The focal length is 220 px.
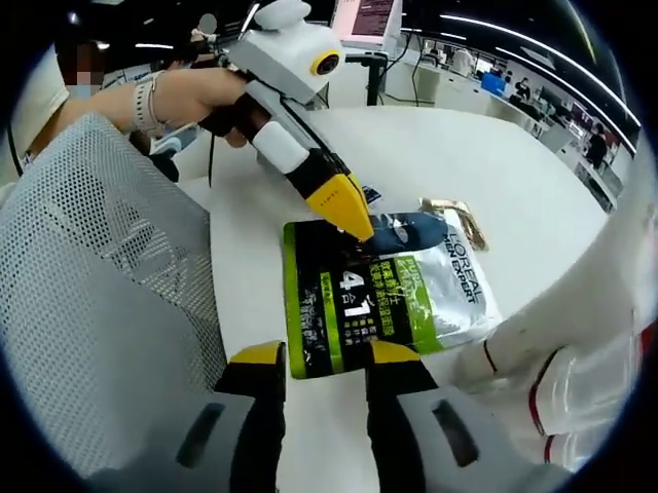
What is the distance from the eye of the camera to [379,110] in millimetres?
389

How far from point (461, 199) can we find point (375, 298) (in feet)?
0.542

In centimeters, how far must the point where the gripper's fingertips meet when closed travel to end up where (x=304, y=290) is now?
4.1

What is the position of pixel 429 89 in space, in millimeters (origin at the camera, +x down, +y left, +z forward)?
(-2422, -1591, 2419)

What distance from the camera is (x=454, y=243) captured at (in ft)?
0.532

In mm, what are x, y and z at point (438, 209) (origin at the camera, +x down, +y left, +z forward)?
(-36, -108, 187)

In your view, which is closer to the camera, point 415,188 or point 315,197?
point 315,197

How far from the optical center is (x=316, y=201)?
0.131m

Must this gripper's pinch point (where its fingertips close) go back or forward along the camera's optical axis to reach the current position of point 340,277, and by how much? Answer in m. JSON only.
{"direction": "forward", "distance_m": 0.022}

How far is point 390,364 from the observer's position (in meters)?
0.079

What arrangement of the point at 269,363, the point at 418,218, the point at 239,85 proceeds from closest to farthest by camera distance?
the point at 269,363 → the point at 239,85 → the point at 418,218

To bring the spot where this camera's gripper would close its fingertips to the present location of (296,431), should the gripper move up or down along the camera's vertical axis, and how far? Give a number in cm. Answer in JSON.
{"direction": "down", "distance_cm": 5.2}

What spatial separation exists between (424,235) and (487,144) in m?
0.382

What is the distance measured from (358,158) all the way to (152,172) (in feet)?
0.758

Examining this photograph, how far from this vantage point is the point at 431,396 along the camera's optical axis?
0.171 feet

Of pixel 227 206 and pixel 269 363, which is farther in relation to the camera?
pixel 227 206

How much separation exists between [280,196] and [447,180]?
0.660 ft

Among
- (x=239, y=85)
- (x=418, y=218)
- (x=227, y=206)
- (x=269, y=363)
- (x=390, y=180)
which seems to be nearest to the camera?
(x=269, y=363)

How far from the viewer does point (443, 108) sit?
2.035 m

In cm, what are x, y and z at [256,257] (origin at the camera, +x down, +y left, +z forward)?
(0.8, 5.5, 16.7)

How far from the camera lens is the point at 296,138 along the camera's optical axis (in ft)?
0.380

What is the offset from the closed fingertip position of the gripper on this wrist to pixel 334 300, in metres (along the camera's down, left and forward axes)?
(-0.020, 0.006, 0.013)

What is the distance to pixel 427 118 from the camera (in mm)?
381

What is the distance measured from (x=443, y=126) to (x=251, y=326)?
1.587ft

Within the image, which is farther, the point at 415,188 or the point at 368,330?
the point at 415,188

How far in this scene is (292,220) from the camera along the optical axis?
19.0 cm
